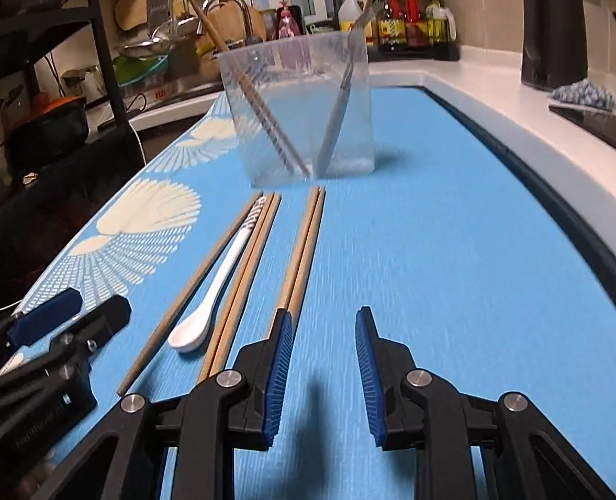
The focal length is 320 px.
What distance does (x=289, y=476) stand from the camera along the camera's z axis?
115mm

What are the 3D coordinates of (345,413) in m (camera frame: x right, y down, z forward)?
(0.017, 0.078, 0.138)

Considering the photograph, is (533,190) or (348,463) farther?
(533,190)

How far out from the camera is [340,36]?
0.831 feet

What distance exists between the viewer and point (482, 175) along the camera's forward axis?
294mm

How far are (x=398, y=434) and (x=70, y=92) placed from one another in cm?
136.0

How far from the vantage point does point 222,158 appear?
1.493 ft

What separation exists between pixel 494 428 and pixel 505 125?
0.363m

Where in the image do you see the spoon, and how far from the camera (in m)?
(196, 329), 0.183 m

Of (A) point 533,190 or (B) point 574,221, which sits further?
(A) point 533,190

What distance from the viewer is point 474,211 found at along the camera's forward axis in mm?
248

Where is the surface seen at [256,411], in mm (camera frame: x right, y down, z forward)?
(-13, 39, 69)

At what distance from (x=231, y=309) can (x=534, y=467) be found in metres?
0.182

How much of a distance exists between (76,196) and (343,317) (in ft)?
2.689

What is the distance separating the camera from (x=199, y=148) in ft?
1.694

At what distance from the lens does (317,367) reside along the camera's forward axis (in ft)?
0.527

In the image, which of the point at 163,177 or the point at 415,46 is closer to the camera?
the point at 163,177

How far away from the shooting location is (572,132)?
0.823 ft
